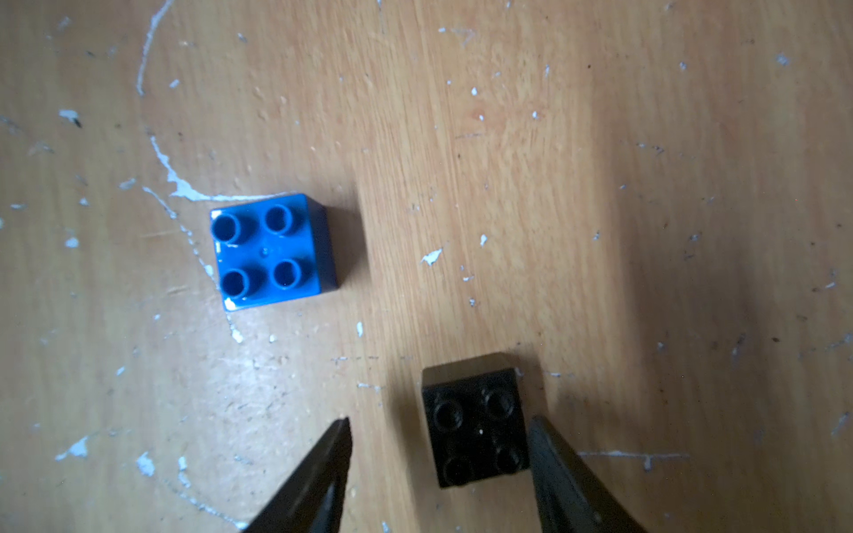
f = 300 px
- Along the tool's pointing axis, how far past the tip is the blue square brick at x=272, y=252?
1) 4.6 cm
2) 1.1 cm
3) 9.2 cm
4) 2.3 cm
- 4
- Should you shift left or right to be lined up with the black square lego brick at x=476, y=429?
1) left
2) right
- 2
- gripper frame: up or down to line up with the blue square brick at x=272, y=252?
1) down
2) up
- 2
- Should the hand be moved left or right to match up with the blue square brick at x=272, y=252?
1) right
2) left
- 2
